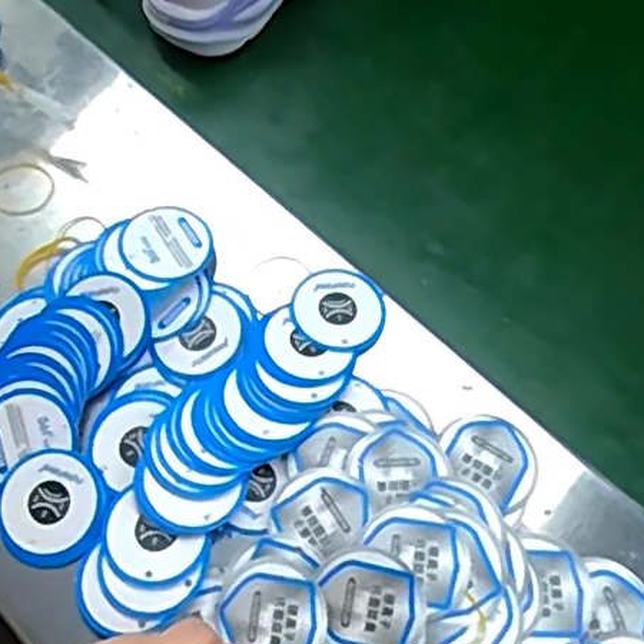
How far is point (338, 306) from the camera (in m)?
0.425
